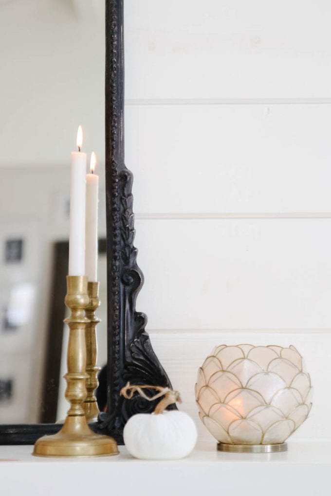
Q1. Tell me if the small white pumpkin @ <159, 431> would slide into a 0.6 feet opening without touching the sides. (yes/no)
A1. yes

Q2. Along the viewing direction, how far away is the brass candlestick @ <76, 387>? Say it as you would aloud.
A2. four feet

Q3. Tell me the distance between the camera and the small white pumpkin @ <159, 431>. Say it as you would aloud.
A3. four feet

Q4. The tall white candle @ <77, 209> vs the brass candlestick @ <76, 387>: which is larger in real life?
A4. the brass candlestick

